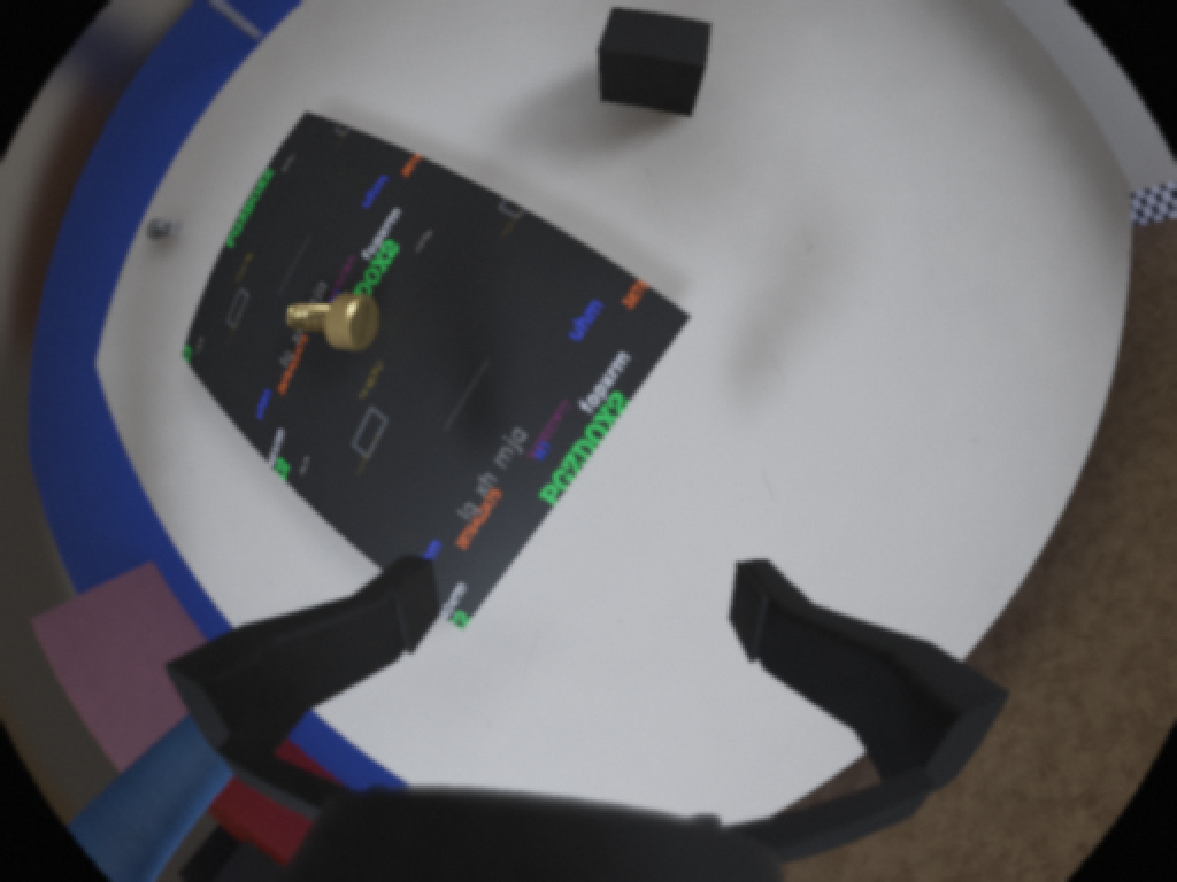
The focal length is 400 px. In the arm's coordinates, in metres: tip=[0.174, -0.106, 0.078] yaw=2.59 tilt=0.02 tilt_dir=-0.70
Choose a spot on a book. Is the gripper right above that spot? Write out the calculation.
Book: pixel (444, 359)
Where the gripper would land: (592, 518)
Error right in the image ≈ -0.057 m
Error up in the image ≈ 0.070 m
Image right, in the arm's axes = (cos(yaw), sin(yaw)) = (cos(2.59), sin(2.59)) = (-0.852, 0.524)
Image up, in the arm's axes = (-sin(yaw), cos(yaw)) = (-0.524, -0.852)
Move = error right · image right + error up · image up = -0.057 · (-0.852, 0.524) + 0.070 · (-0.524, -0.852) = (0.012, -0.090) m
Target = tip + move = (0.174, -0.106) + (0.012, -0.090) = (0.186, -0.196) m
Length of the move = √(0.012² + (-0.090)²) = 0.091 m
Lined up (within 0.02 m)? 0.091 ≥ 0.02, so no
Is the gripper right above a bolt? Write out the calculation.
Bolt: pixel (343, 320)
Where the gripper would land: (592, 518)
Error right in the image ≈ -0.091 m
Error up in the image ≈ 0.086 m
Image right, in the arm's axes = (cos(yaw), sin(yaw)) = (cos(2.59), sin(2.59)) = (-0.852, 0.524)
Image up, in the arm's axes = (-sin(yaw), cos(yaw)) = (-0.524, -0.852)
Move = error right · image right + error up · image up = -0.091 · (-0.852, 0.524) + 0.086 · (-0.524, -0.852) = (0.032, -0.121) m
Target = tip + move = (0.174, -0.106) + (0.032, -0.121) = (0.206, -0.227) m
Length of the move = √(0.032² + (-0.121)²) = 0.125 m
Lined up (within 0.02 m)? 0.125 ≥ 0.02, so no
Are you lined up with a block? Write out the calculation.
Block: pixel (654, 60)
Where the gripper would land: (592, 518)
Error right in the image ≈ 0.030 m
Error up in the image ≈ 0.196 m
Image right, in the arm's axes = (cos(yaw), sin(yaw)) = (cos(2.59), sin(2.59)) = (-0.852, 0.524)
Image up, in the arm's axes = (-sin(yaw), cos(yaw)) = (-0.524, -0.852)
Move = error right · image right + error up · image up = 0.030 · (-0.852, 0.524) + 0.196 · (-0.524, -0.852) = (-0.128, -0.151) m
Target = tip + move = (0.174, -0.106) + (-0.128, -0.151) = (0.046, -0.257) m
Length of the move = √((-0.128)² + (-0.151)²) = 0.198 m
Lined up (within 0.02 m)? 0.198 ≥ 0.02, so no
